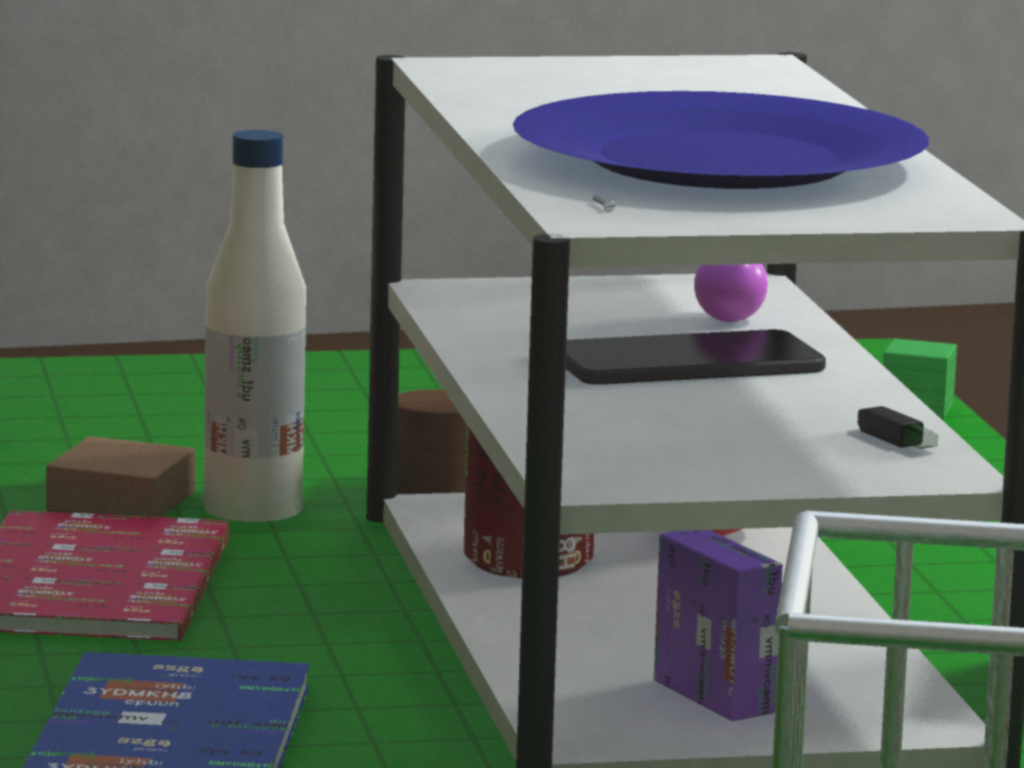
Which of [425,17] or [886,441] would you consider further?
[425,17]

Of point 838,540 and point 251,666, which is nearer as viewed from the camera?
point 251,666

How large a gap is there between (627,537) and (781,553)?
0.092 meters

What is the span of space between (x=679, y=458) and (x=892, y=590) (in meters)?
0.323

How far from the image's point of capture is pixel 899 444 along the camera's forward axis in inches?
81.67

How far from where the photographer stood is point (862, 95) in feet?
19.333

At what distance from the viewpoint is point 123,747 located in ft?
6.575

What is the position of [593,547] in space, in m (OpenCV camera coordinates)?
(0.047, 0.094, 2.304)

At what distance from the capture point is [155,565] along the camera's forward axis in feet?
7.537

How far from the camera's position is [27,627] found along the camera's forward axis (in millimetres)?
2210

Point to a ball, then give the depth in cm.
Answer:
[731,290], 229.7 cm

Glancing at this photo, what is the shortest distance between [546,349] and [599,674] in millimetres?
263

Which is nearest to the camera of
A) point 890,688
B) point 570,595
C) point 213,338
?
point 890,688

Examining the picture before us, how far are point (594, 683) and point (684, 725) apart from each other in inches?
2.96

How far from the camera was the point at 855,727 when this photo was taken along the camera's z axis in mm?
2060

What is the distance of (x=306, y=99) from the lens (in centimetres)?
565.2

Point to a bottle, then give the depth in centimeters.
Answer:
[255, 348], 239.2 centimeters

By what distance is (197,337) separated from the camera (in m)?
5.698

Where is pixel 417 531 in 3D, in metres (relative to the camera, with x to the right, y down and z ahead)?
(-0.055, 0.087, 2.362)
